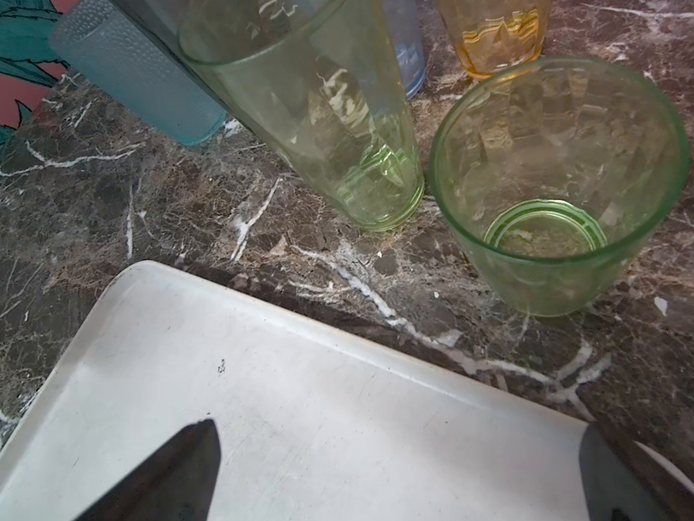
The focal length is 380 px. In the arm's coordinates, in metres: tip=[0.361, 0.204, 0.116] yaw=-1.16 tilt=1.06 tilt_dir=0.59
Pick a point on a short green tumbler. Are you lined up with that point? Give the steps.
Short green tumbler: pixel (567, 115)
Going straight down, the gripper lands at: (464, 464)
Gap right in the image ~ 0.068 m
Gap up in the image ~ 0.118 m
Image right, in the arm's axes = (cos(yaw), sin(yaw)) = (cos(-1.16), sin(-1.16)) = (0.399, -0.917)
Image up, in the arm's axes = (-sin(yaw), cos(yaw)) = (0.917, 0.399)
Move = gap right * image right + gap up * image up = 0.068 * (0.399, -0.917) + 0.118 * (0.917, 0.399) = (0.135, -0.015) m
Goal = tip + move = (0.361, 0.204) + (0.135, -0.015) = (0.496, 0.189) m
Distance to move = sqrt(0.135**2 + (-0.015)**2) = 0.136 m
Lined up (within 0.02 m)? 0.136 >= 0.02, so no
